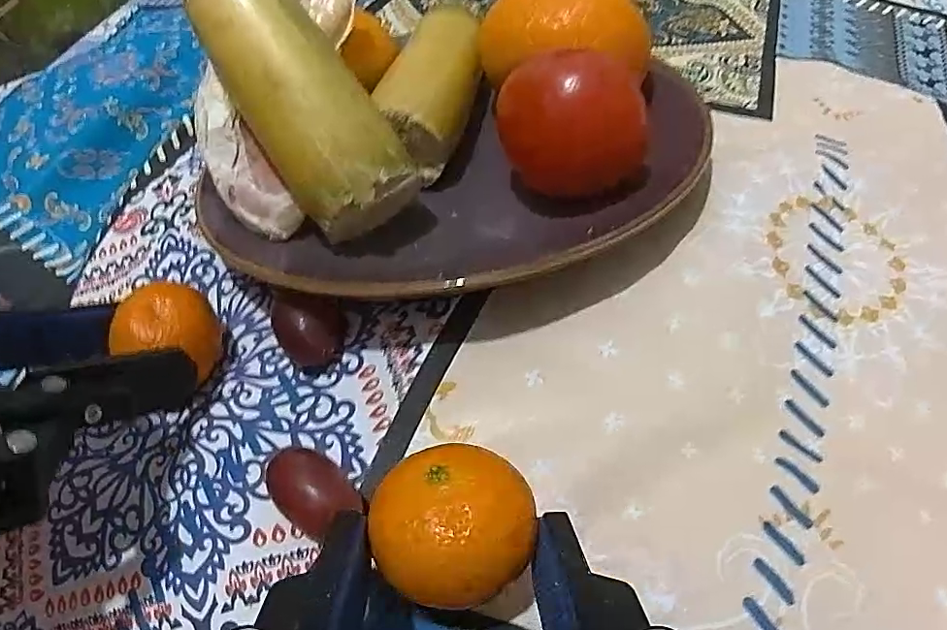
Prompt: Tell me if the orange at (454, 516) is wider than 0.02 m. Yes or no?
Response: yes

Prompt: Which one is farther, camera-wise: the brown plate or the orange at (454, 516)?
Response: brown plate

